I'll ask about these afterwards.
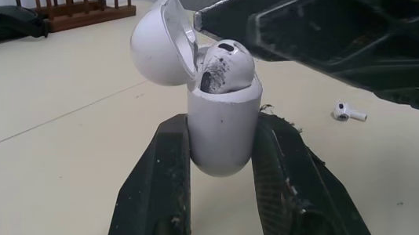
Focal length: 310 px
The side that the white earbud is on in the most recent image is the right.
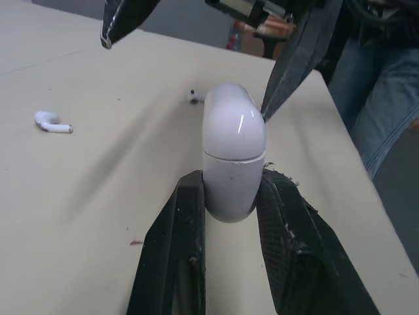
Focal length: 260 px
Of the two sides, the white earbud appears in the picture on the left.
